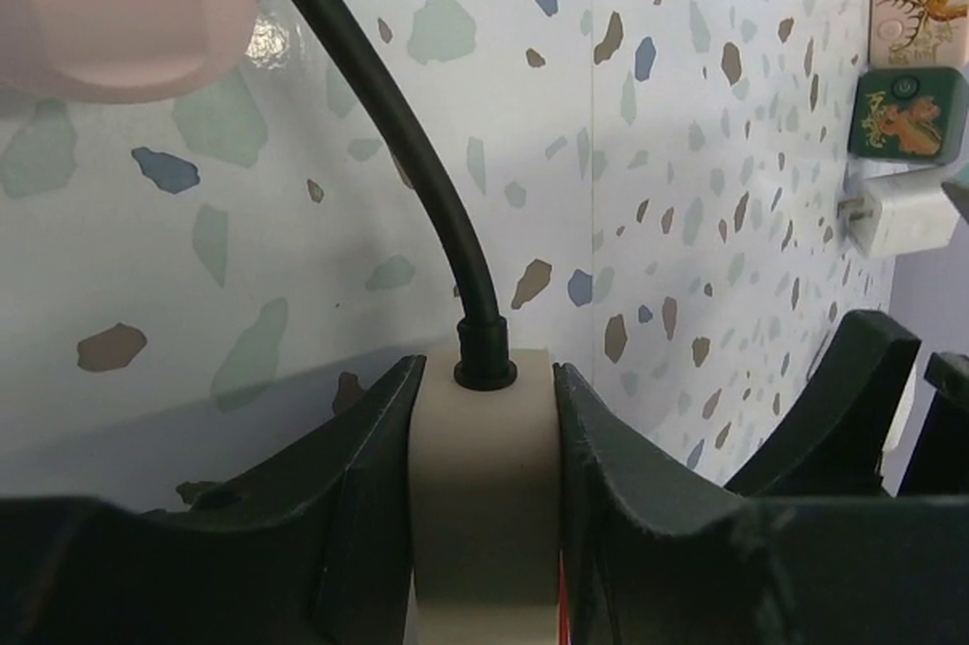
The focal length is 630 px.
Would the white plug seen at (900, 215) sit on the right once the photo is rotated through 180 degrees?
no
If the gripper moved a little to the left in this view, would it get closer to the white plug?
no
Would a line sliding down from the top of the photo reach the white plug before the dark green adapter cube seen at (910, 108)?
no
